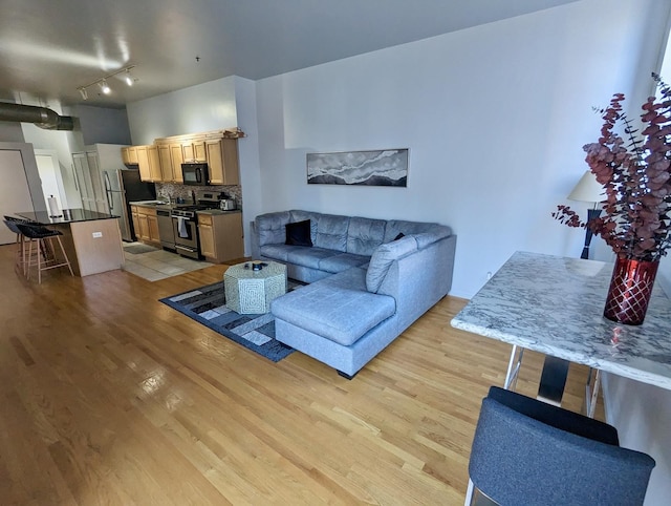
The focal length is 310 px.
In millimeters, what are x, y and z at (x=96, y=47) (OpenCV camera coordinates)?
(-2919, -2508, 3822)

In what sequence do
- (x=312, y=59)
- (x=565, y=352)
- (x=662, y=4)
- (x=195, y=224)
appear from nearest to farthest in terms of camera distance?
(x=565, y=352)
(x=662, y=4)
(x=312, y=59)
(x=195, y=224)

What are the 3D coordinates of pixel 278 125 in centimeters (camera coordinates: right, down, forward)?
(-94, -209, 513)

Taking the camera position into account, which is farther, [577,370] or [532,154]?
[532,154]

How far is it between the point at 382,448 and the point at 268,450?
64cm

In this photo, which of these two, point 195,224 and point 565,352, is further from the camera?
point 195,224

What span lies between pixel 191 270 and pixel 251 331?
2.46 meters

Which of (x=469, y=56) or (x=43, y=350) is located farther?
(x=469, y=56)

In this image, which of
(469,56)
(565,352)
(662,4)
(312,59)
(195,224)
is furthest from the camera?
(195,224)

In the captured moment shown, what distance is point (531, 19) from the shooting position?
2955 mm

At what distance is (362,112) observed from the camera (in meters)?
4.16

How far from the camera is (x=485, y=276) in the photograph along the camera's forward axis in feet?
11.8

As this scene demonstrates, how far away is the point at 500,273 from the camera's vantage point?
162 centimetres

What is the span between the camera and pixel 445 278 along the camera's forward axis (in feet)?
11.9

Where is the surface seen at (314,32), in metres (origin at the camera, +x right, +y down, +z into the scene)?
(-0.23, -2.38, 3.37)

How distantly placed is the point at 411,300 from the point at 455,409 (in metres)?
1.04

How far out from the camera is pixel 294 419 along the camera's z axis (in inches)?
78.3

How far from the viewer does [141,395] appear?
7.19 ft

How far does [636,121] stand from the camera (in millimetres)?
2576

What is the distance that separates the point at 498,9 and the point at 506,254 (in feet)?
7.71

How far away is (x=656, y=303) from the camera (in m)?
1.25

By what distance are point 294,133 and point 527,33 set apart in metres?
3.18

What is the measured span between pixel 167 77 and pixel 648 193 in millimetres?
6076
